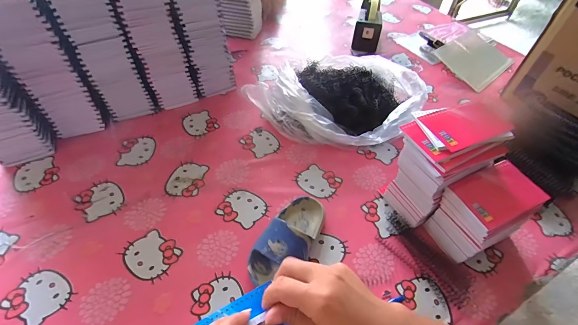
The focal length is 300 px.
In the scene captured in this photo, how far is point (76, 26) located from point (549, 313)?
1.84 m

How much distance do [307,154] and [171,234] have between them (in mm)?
305

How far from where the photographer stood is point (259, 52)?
35.64 inches

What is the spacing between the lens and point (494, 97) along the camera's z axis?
776 millimetres

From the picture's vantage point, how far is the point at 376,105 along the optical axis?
65.1 centimetres

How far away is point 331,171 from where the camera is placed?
61.1cm

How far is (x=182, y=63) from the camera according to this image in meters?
0.65

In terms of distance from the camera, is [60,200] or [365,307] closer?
[365,307]

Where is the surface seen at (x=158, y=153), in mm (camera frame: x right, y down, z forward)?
(-274, -19, 631)

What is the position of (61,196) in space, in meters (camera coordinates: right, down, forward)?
(-0.417, 0.062, 0.556)

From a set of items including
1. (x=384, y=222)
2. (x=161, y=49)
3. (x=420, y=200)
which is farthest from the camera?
(x=161, y=49)

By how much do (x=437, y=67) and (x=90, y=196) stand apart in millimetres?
933

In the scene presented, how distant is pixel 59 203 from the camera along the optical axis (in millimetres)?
544

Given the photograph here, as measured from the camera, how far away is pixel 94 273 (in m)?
0.47

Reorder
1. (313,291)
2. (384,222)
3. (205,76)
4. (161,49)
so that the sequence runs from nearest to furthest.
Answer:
(313,291), (384,222), (161,49), (205,76)

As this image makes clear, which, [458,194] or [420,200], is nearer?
[458,194]

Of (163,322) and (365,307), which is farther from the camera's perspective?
(163,322)

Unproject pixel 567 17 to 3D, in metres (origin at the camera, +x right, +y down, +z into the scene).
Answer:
(0.597, -0.311, 0.617)

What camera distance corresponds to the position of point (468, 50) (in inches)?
35.24

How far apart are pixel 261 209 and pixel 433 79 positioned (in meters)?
0.64

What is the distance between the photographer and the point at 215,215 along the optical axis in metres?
0.54

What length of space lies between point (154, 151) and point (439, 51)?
90.7cm

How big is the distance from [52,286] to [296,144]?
476mm
